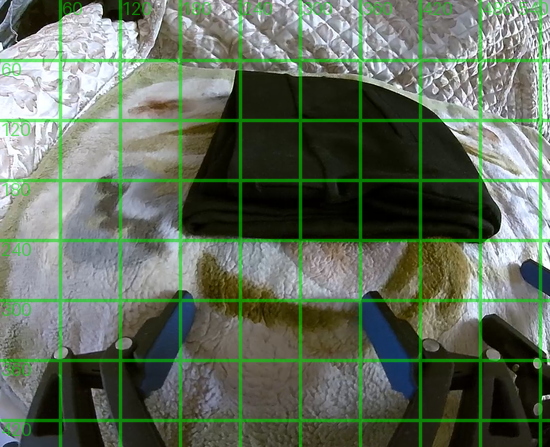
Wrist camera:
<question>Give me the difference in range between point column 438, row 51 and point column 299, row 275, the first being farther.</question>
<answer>17.5 cm.</answer>
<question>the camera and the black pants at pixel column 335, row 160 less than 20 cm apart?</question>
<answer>Yes.</answer>
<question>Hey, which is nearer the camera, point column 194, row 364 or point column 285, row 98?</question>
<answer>Point column 194, row 364.</answer>
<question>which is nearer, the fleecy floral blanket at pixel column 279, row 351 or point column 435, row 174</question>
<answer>The fleecy floral blanket at pixel column 279, row 351.</answer>
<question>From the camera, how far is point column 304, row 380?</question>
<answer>8.6 cm.</answer>
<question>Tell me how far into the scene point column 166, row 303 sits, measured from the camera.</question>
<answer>10.5 cm.</answer>
